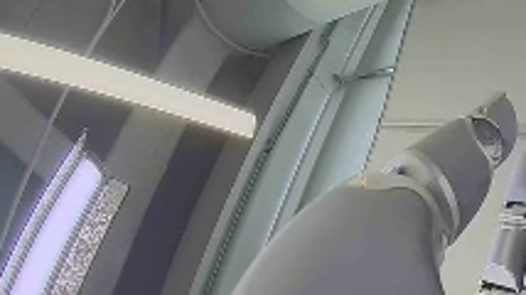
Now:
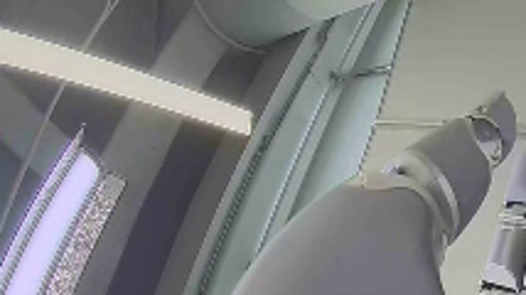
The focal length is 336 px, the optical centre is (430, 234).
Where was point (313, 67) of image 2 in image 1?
[316, 70]
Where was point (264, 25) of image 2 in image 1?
[267, 29]
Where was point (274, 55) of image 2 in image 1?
[277, 58]
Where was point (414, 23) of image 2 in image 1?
[416, 24]
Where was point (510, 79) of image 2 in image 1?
[512, 80]
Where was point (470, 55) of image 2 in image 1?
[474, 56]
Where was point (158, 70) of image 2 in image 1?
[162, 74]
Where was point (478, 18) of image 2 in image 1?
[481, 19]
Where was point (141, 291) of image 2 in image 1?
out of view
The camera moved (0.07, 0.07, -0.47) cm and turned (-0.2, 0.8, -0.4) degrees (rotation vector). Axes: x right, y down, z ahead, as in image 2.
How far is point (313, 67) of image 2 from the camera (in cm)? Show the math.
In image 1: (316, 70)
Lens distortion: too large to triangulate
Depth by eye ~ 197.2 cm
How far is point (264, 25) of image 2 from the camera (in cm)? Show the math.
In image 1: (267, 29)
Lens distortion: too large to triangulate
Depth by eye ~ 163.5 cm
